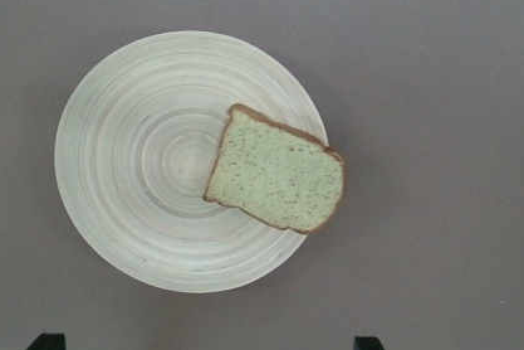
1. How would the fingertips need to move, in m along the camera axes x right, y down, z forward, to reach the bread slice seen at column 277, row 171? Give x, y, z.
(0.047, -0.051, 0.357)
